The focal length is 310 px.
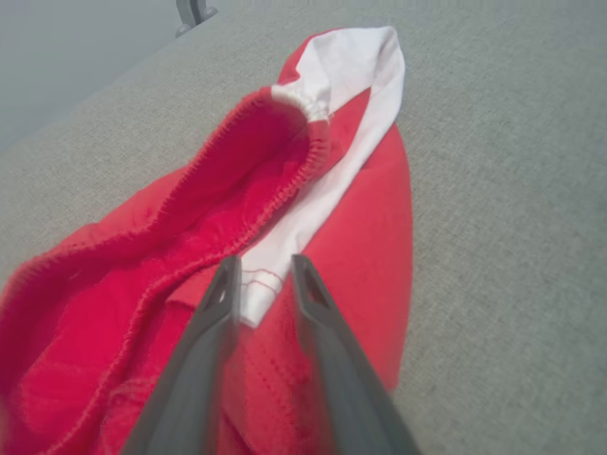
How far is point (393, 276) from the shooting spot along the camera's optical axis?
0.126 m

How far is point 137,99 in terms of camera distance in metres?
0.233

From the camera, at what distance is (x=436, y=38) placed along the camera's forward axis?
0.244 m

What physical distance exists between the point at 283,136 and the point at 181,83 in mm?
155

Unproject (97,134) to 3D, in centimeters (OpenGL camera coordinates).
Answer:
(-15.1, 6.9, -21.2)

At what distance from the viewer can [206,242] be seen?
0.137 metres

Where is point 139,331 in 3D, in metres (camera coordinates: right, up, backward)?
(-0.065, -0.042, -0.119)

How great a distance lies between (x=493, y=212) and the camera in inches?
6.42

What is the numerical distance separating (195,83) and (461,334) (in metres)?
0.239

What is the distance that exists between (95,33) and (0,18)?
4.91 inches

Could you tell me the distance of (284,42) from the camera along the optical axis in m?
0.254

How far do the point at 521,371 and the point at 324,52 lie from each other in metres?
0.160

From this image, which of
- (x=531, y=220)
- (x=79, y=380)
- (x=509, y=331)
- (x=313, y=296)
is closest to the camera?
(x=313, y=296)

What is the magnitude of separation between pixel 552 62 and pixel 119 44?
571mm

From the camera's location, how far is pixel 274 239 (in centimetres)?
12.0

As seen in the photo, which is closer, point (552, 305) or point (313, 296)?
point (313, 296)

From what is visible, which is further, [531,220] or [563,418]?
[531,220]

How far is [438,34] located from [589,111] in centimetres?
11.6

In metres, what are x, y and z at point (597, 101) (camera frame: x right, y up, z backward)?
(0.189, 0.081, -0.209)

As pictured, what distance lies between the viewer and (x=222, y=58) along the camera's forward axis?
0.829ft

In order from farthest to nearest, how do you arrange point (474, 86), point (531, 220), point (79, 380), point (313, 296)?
1. point (474, 86)
2. point (531, 220)
3. point (79, 380)
4. point (313, 296)

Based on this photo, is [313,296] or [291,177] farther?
[291,177]

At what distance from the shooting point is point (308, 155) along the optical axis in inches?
4.99
